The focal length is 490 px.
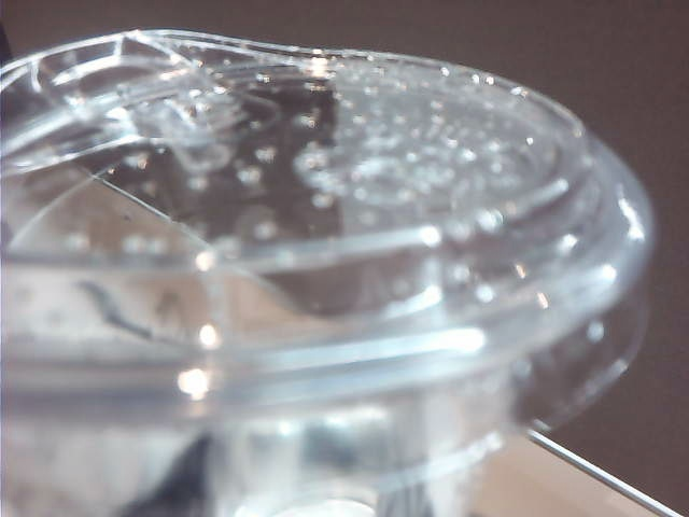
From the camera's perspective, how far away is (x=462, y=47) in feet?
0.971

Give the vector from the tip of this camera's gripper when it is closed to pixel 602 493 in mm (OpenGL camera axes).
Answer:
(191, -134, -260)

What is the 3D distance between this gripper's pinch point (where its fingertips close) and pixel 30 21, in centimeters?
84.9

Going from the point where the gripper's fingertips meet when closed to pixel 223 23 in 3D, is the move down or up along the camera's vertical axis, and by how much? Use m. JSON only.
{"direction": "up", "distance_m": 0.243}

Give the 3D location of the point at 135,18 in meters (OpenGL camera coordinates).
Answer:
(-0.229, 0.253, -0.522)

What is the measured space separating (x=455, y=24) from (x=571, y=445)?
0.995ft

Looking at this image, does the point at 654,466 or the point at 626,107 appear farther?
the point at 654,466

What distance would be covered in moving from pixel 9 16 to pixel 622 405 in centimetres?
95.7

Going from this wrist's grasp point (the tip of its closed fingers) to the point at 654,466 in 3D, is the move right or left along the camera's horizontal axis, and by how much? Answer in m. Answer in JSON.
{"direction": "right", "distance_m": 0.209}

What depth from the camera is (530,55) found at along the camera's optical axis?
272 mm

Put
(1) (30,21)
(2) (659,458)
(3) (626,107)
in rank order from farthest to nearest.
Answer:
(1) (30,21) → (2) (659,458) → (3) (626,107)

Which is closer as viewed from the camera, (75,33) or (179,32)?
(179,32)

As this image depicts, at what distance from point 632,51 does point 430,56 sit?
0.117 meters

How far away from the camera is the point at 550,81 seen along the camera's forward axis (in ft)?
0.884

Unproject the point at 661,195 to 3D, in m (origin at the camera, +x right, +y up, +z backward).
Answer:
(0.161, 0.032, -0.255)

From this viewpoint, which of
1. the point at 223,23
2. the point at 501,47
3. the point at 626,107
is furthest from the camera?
the point at 223,23

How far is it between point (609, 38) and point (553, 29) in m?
0.029

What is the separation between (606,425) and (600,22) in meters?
0.254

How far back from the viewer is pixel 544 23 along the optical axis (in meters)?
0.260

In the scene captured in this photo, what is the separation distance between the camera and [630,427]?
323 millimetres

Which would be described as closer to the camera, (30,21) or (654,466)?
(654,466)

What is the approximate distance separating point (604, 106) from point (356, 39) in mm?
173

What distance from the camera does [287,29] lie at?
38.6 centimetres

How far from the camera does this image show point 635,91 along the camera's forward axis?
0.802 ft

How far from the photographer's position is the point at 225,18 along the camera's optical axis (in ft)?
1.408

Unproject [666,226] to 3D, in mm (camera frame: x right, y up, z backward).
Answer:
(167, 16, -259)

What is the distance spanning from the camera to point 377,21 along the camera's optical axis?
32.8cm
